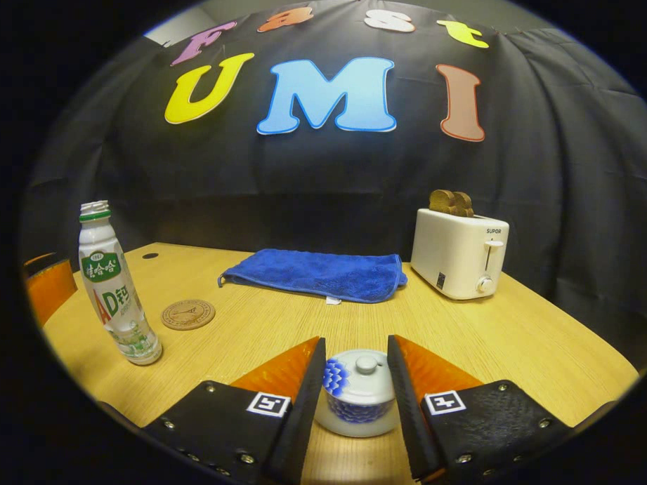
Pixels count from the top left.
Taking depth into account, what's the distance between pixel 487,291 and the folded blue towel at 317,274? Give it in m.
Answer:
0.327
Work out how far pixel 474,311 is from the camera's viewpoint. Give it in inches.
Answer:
11.7
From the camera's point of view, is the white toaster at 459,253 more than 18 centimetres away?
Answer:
yep
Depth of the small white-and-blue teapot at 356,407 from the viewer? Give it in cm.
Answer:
9.4
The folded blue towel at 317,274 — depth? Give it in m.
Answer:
0.425
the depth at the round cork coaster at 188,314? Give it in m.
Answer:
0.286
